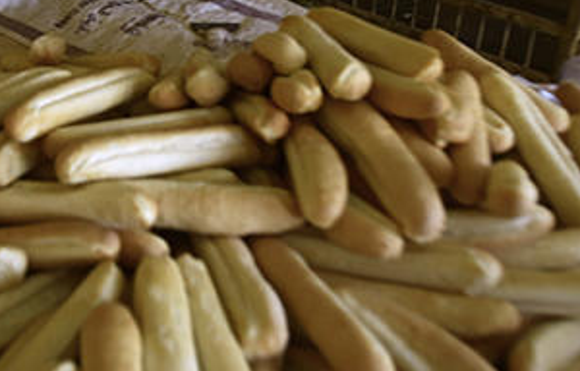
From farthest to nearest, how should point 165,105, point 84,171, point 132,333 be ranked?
point 165,105 > point 84,171 > point 132,333

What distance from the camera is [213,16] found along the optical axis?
93.3 inches

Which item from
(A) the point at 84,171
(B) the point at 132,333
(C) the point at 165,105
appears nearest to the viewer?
(B) the point at 132,333

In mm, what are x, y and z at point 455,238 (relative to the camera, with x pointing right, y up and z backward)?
(199, -61, -987)

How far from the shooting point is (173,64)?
82.6 inches

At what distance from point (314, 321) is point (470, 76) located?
52 centimetres

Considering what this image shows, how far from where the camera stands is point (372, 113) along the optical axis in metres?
1.06

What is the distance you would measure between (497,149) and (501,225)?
0.15 metres

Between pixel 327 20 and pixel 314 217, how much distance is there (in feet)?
1.55

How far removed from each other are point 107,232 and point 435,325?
0.40 meters

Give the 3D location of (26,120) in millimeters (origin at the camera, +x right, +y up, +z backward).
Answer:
(-364, 87, -973)

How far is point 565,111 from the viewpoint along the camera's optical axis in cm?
132

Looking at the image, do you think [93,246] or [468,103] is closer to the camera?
[93,246]

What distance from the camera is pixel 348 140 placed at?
1037mm

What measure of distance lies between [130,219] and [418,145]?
1.31ft

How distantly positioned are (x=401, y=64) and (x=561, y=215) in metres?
0.29

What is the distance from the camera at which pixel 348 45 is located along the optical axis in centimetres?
122

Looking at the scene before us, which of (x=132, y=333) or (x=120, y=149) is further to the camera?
(x=120, y=149)

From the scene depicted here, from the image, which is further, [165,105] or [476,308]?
[165,105]

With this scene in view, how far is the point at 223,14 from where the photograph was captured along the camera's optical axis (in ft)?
7.82

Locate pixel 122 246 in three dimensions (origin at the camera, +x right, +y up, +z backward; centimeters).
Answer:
(-21, -8, -93)

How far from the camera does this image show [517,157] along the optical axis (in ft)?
3.68

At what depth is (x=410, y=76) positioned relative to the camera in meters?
1.09
